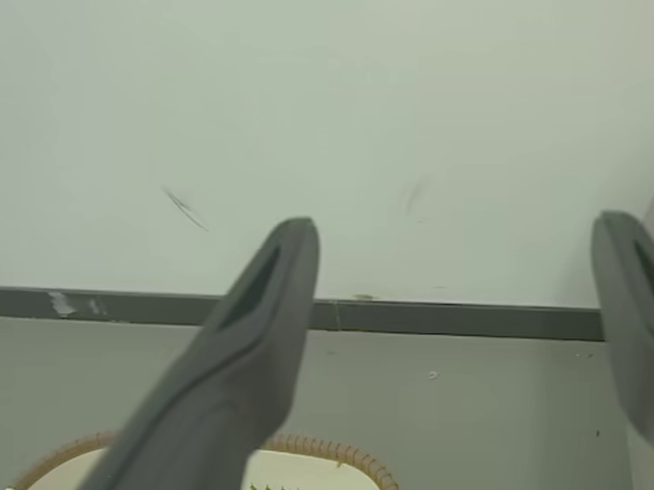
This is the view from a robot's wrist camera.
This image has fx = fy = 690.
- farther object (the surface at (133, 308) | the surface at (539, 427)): the surface at (133, 308)
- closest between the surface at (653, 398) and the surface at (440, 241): the surface at (653, 398)
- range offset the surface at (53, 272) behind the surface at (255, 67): 0.253 meters
